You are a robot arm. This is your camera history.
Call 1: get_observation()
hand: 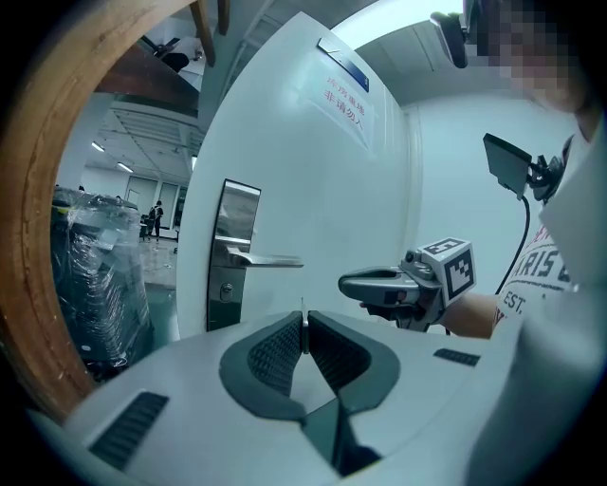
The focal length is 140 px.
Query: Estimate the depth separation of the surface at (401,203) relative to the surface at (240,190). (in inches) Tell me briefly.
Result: That's about 15.5 in.
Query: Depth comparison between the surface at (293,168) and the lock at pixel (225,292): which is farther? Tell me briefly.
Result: The surface at (293,168).
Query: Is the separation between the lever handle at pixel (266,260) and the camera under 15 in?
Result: Yes.
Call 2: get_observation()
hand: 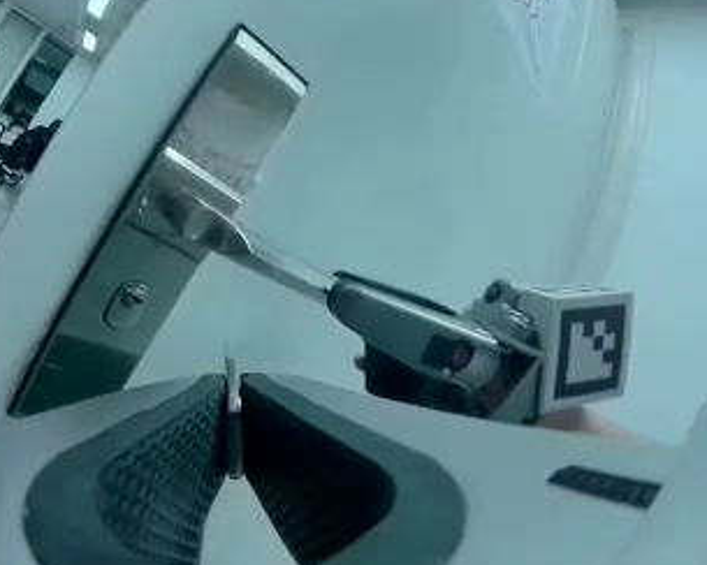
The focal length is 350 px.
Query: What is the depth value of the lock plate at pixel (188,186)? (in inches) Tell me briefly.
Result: 8.0 in.
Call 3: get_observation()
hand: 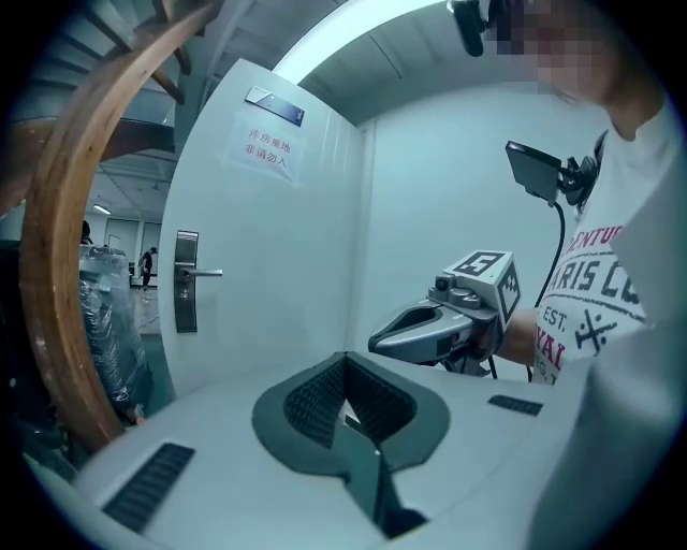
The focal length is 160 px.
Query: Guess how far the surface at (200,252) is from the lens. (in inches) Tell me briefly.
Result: Depth: 17.2 in.
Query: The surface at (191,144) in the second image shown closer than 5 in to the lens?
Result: No.
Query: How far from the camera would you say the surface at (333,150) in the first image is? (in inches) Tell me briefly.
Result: Depth: 13.9 in.
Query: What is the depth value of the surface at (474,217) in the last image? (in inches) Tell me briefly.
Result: Estimated at 23.1 in.
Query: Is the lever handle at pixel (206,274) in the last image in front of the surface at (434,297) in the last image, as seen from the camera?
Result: No.
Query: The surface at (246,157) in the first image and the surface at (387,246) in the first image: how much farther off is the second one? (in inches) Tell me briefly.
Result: Roughly 14.0 in farther from the camera.
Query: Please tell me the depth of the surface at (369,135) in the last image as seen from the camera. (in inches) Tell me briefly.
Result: About 34.7 in from the camera.
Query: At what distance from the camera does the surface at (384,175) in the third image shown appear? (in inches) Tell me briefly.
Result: Somewhere near 33.3 in.
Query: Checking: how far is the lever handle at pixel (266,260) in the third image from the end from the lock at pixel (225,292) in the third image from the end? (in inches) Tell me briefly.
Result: Just about 4.7 in.
